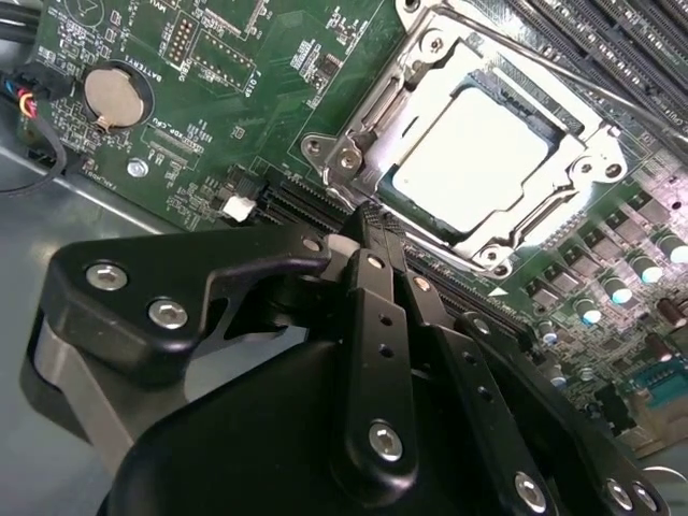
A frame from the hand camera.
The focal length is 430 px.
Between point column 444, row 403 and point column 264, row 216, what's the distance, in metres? 0.11 meters
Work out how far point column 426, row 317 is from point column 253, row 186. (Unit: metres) 0.07 meters
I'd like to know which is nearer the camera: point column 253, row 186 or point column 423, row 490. Point column 423, row 490
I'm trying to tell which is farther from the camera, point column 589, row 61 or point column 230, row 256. Point column 589, row 61
